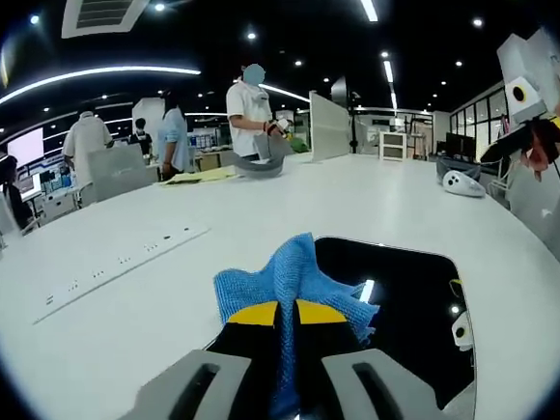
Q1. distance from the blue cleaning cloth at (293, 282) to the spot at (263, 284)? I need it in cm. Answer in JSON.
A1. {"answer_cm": 2.0}

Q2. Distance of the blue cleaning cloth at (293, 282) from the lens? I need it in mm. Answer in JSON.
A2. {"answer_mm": 127}

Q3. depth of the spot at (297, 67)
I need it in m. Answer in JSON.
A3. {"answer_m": 4.182}

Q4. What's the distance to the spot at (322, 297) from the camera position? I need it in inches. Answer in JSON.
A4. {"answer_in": 4.8}

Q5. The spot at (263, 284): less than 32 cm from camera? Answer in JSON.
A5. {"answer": true}

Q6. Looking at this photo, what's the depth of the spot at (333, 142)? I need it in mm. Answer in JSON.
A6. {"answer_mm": 1200}

